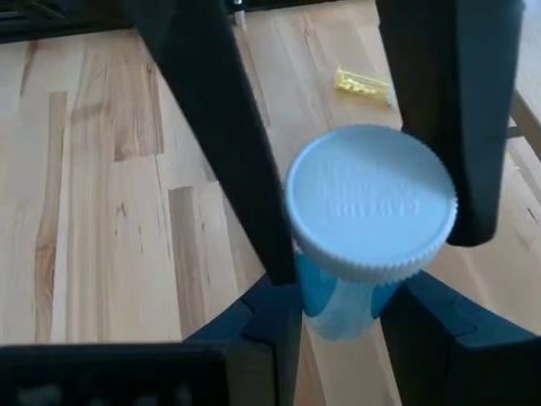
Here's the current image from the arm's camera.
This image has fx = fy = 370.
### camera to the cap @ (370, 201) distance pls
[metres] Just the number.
0.054

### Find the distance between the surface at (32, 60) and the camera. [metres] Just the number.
0.400

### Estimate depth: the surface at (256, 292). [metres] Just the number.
0.077

